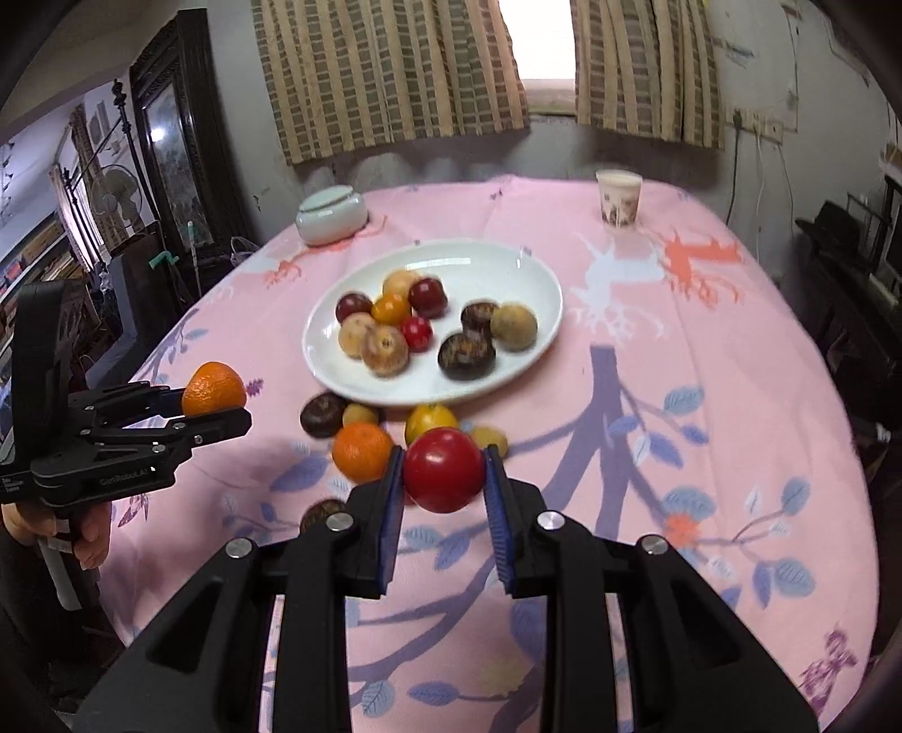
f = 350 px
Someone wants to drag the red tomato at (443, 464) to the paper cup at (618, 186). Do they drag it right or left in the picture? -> Right
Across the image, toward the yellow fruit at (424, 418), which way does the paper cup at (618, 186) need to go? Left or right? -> Left
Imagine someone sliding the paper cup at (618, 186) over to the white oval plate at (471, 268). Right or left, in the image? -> Left
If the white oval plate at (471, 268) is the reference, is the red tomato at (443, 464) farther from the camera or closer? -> Closer
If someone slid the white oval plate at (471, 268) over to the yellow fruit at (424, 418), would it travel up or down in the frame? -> Down
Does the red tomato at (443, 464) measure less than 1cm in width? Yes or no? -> No
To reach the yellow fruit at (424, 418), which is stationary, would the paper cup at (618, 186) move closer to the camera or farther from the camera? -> Closer
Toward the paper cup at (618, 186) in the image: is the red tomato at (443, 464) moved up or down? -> Up
